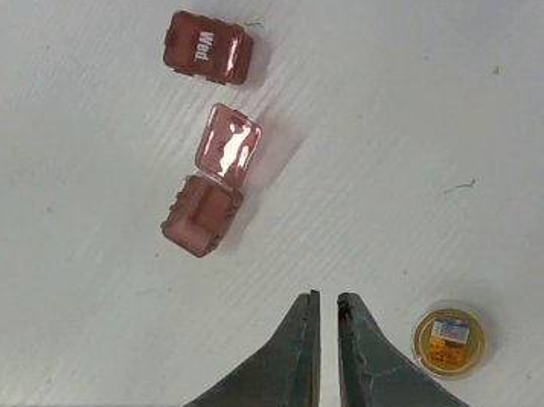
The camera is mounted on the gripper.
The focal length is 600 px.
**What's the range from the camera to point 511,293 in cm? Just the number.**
29.1

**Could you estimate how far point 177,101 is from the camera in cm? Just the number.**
33.1

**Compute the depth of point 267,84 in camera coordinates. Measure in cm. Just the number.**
31.8

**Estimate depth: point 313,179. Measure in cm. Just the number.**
31.5

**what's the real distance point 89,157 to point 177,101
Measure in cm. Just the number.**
6.2

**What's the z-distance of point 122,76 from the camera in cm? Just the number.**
33.9

